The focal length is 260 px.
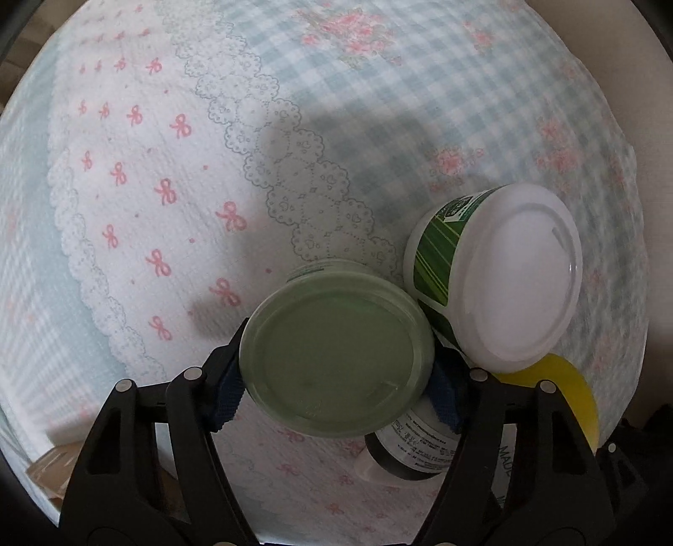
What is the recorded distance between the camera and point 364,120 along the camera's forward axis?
117mm

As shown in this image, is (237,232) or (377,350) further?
(237,232)

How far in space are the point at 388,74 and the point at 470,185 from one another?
0.251 ft

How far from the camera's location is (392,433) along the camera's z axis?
9.6cm

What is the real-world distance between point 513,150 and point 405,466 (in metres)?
0.181

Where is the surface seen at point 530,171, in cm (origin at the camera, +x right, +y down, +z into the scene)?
(12.1, -5.5, 12.1)

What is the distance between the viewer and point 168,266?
120mm

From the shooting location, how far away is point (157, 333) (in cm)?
12.2

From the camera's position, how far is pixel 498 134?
118 millimetres

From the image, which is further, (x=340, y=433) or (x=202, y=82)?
(x=202, y=82)

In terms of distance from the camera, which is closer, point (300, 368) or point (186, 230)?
point (300, 368)

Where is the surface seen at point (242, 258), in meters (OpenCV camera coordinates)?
(-0.046, -0.001, 0.123)

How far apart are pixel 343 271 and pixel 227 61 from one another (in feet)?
0.458

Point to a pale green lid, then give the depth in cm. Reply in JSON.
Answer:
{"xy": [337, 353], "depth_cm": 8.8}

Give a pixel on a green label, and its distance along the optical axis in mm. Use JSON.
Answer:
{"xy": [441, 258], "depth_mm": 86}

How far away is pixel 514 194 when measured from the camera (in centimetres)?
7.0

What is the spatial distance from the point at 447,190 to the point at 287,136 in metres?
0.086

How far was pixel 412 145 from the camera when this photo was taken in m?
0.119

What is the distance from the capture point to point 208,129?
0.373 feet
